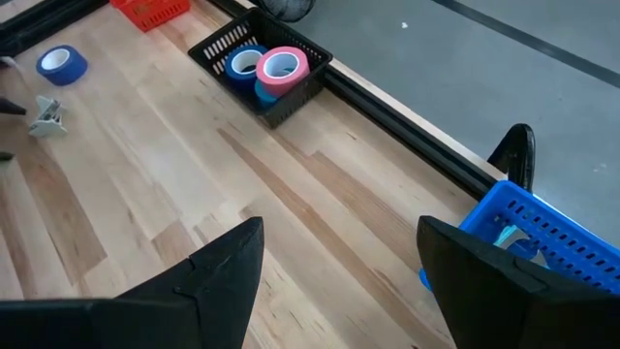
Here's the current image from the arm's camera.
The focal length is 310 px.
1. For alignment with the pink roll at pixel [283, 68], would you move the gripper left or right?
left
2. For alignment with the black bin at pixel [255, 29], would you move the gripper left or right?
left
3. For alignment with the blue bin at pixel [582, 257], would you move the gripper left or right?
right
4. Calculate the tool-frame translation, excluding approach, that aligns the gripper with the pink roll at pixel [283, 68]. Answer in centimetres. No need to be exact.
5 centimetres left; 4 centimetres up
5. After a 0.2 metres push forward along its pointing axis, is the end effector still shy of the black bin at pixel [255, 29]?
yes
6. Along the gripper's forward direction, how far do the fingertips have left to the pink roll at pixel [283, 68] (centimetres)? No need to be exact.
31 centimetres
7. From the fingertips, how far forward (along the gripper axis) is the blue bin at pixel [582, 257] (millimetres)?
109 millimetres
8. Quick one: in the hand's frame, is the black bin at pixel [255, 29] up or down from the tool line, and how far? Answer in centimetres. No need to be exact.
9 centimetres up
